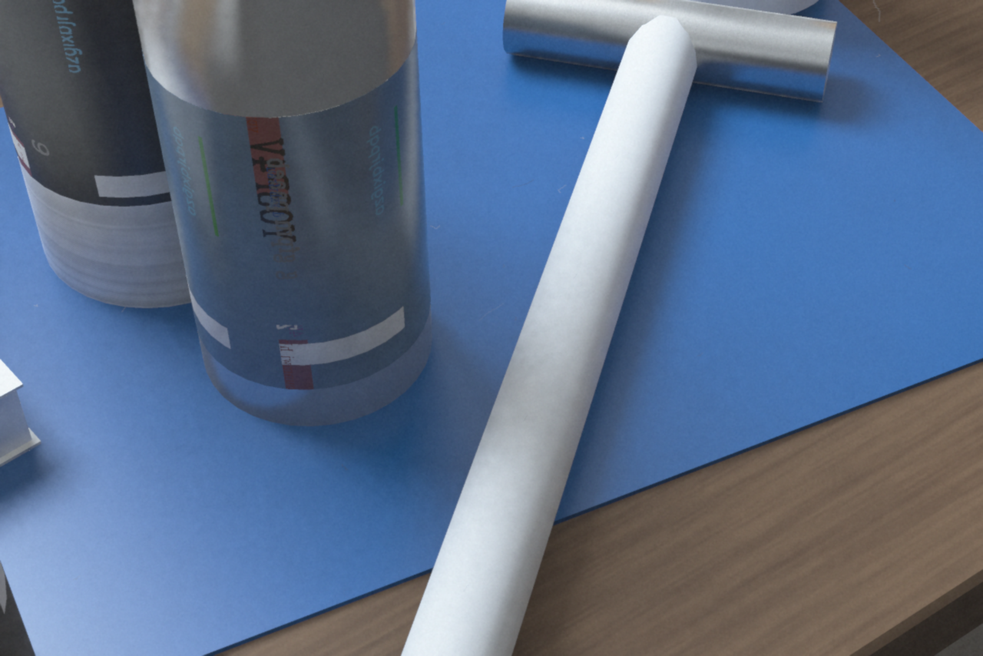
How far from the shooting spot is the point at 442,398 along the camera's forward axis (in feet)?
1.509

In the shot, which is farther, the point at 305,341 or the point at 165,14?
the point at 305,341

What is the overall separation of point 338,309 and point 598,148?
0.117 m

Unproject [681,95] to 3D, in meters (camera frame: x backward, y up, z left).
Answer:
(-0.527, 0.075, -0.061)

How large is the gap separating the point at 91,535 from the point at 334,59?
14.6 cm

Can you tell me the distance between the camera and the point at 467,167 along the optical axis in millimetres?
532

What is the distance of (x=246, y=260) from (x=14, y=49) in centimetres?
8.7

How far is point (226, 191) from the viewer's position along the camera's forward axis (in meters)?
0.396

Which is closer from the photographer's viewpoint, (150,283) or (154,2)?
(154,2)

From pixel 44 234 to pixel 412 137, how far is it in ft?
0.454

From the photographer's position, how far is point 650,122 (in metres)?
0.508

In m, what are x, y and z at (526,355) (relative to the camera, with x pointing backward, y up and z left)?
(-0.439, -0.007, -0.009)

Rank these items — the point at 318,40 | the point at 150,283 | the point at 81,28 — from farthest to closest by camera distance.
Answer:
the point at 150,283, the point at 81,28, the point at 318,40

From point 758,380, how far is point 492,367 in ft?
0.248

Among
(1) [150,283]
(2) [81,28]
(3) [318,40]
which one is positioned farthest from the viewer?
(1) [150,283]

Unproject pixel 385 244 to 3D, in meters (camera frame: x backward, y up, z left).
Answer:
(-0.419, 0.021, 0.027)

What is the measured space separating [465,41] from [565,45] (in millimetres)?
43

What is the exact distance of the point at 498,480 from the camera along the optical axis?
1.332ft

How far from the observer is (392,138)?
399 mm

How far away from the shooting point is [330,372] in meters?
0.439

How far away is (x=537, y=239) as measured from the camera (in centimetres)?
50.7

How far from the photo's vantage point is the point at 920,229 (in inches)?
20.00

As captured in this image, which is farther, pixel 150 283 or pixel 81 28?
pixel 150 283
